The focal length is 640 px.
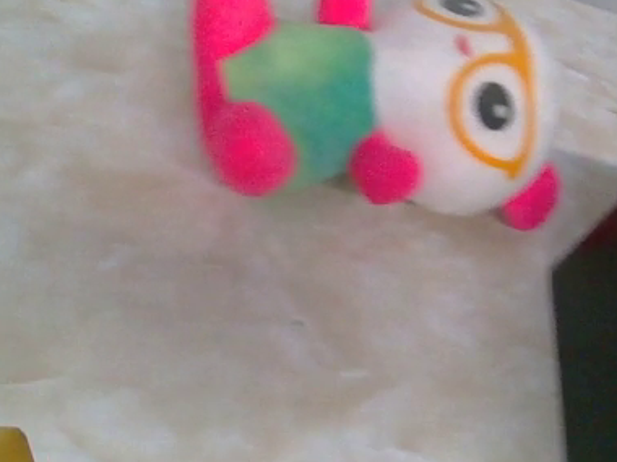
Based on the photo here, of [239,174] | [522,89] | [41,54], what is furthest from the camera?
[41,54]

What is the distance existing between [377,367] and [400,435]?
0.104 ft

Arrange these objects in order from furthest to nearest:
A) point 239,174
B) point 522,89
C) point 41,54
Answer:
point 41,54 > point 522,89 > point 239,174

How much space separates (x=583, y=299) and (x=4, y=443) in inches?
10.49

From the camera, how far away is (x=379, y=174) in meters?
0.29

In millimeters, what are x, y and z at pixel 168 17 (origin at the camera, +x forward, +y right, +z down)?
(385, -83, -127)

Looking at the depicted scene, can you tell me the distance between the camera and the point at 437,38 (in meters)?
0.30

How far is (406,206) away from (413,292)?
0.05 meters

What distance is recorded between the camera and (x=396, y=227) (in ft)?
1.09

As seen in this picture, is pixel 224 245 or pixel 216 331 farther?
pixel 224 245

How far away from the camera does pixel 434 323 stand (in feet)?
1.00

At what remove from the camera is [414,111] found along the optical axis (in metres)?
0.29

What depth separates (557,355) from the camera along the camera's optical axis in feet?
1.01

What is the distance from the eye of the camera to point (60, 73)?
13.67 inches

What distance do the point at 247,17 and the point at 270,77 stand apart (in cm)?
2.8

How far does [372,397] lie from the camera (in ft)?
0.92

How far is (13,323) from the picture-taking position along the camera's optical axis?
0.27 meters

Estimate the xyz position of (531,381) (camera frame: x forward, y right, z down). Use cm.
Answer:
(29.8, 10.7, 7.2)

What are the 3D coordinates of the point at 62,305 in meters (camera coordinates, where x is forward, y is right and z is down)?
(0.279, -0.105, 0.032)

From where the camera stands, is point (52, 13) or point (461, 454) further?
point (52, 13)

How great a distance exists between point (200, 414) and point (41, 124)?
0.17m

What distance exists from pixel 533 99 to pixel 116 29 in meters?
0.23
